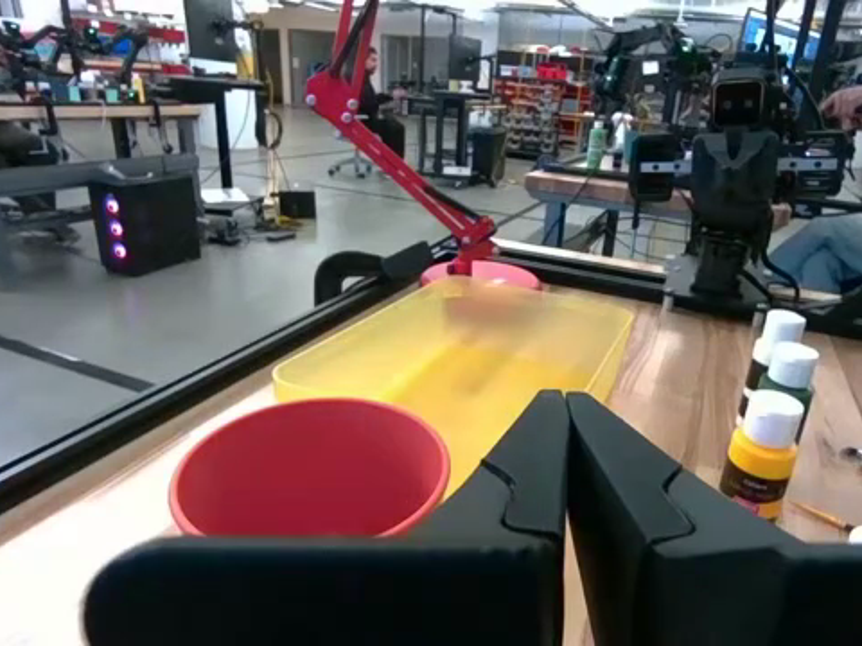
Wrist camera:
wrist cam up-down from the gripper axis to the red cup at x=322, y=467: Down: 0.077 m
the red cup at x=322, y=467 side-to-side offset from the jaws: Left: 0.087 m
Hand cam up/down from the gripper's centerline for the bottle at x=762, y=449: Down
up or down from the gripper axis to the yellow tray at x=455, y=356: Down
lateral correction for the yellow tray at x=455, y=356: Left: 0.065 m
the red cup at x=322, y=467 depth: 0.233 m
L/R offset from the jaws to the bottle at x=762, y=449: Right: 0.121 m
